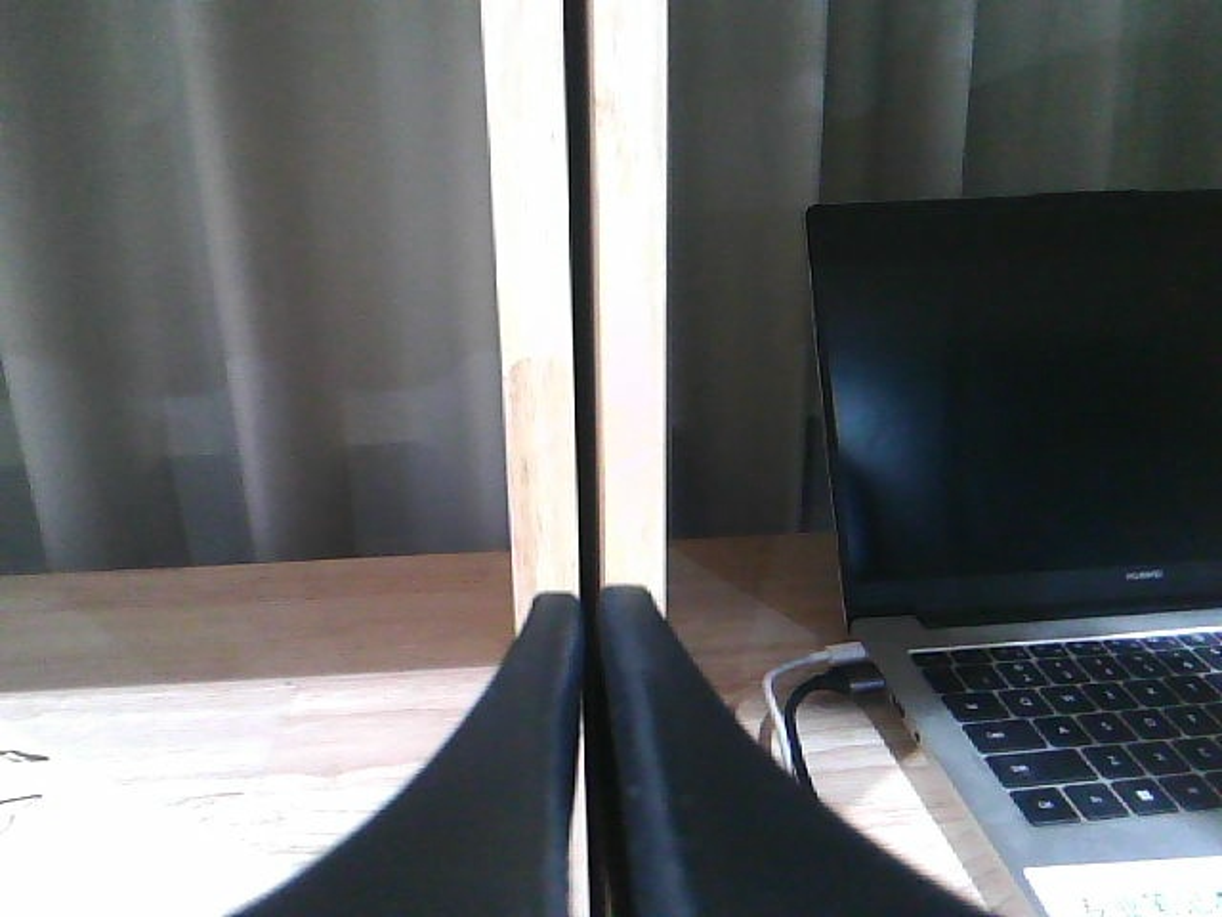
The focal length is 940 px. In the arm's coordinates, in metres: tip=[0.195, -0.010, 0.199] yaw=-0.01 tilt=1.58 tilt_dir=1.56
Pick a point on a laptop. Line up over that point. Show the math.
Laptop: at (1032, 497)
Where the gripper would land: below the picture
Offset right in the picture ≈ 0.219 m
Offset up in the picture ≈ 0.319 m
Picture right, in the arm's axes = (cos(yaw), sin(yaw)) = (cos(-0.01), sin(-0.01)) = (1.000, -0.010)
Picture up, in the arm's axes = (-sin(yaw), cos(yaw)) = (0.010, 1.000)
Move = offset right · picture right + offset up · picture up = 0.219 · (1.000, -0.010) + 0.319 · (0.010, 1.000) = (0.222, 0.317) m
Goal = tip + move = (0.195, -0.010) + (0.222, 0.317) = (0.417, 0.307) m
Distance to move = √(0.222² + 0.317²) = 0.387 m
Lined up to begin with (within 0.02 m)? 0.387 ≥ 0.02, so no
